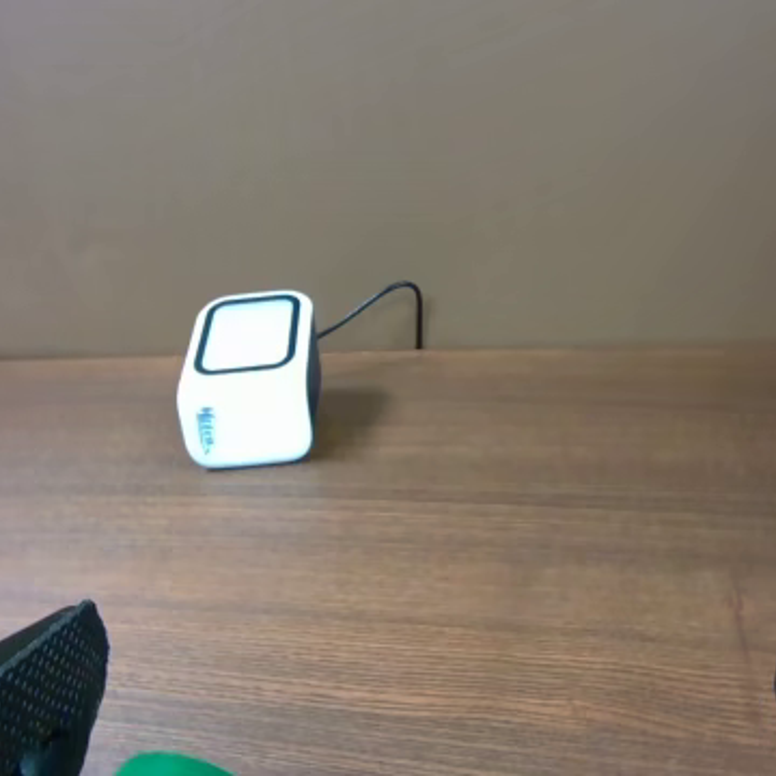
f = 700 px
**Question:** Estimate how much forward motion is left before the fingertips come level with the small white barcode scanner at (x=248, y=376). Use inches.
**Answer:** 14.1 in.

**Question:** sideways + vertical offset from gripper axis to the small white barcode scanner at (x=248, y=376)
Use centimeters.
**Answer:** Left 13.3 cm, down 11.9 cm.

